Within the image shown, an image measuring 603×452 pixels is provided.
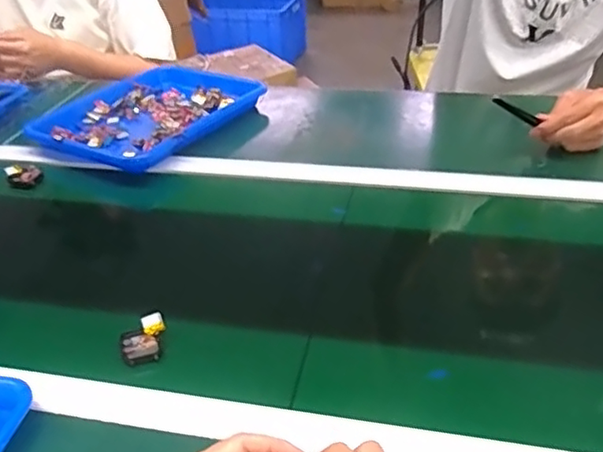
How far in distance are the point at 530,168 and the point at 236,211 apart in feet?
1.34

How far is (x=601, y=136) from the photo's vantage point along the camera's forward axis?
2.709ft

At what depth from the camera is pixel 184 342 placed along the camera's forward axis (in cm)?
57.5

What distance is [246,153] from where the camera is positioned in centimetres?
91.8

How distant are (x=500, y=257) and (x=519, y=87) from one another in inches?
11.73

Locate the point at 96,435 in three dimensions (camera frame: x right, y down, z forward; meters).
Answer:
(-0.173, 0.177, 0.485)

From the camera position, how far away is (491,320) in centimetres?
106.6

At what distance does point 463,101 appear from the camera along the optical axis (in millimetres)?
1125

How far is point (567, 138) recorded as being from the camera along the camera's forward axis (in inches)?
32.20

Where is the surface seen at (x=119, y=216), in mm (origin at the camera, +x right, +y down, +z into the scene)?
(-402, -12, 1353)

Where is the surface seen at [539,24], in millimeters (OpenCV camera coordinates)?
(373, -305, 1018)

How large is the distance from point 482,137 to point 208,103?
0.48 m

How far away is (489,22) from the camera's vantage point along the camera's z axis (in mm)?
1030

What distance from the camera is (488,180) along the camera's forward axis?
808 mm

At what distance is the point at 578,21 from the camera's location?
1.02 m

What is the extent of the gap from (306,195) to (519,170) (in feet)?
0.99
